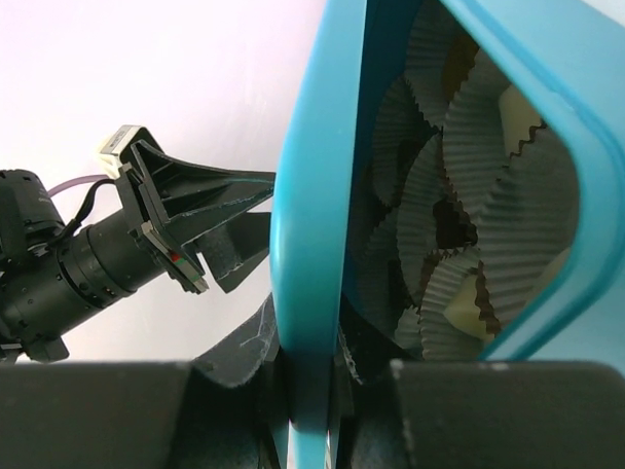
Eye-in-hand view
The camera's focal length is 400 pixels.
<question>Identify the one closer to the camera: the spot at pixel 254,358 or the spot at pixel 236,88.</question>
<answer>the spot at pixel 254,358</answer>
<question>How far off is the spot at pixel 236,88 from the spot at pixel 141,23?</question>
<answer>12.8 centimetres</answer>
<question>How much distance separates the camera from the spot at pixel 313,202?</question>
<answer>7.4 centimetres</answer>
<question>Camera-wise, the spot at pixel 325,397 or the spot at pixel 141,23, which is closer?</question>
<answer>the spot at pixel 325,397</answer>
<question>Range to the spot at pixel 162,302?</question>
<answer>51.9 centimetres</answer>
<question>Say the depth of the spot at pixel 324,240.</question>
<answer>7.4 centimetres</answer>
<question>Tell me the distance between the spot at pixel 324,240 and the spot at pixel 325,397.</question>
<answer>4.3 centimetres</answer>
